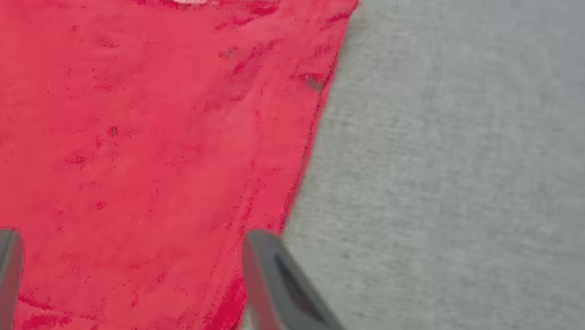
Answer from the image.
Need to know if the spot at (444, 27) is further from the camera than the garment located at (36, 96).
yes

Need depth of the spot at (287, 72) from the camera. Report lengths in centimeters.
around 25.2 cm

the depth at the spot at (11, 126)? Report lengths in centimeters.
around 21.4 cm

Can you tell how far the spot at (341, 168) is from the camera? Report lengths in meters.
around 0.232 m

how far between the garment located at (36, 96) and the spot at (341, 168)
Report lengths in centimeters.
around 13.1 cm

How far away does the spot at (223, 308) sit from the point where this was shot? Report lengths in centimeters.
around 18.5 cm

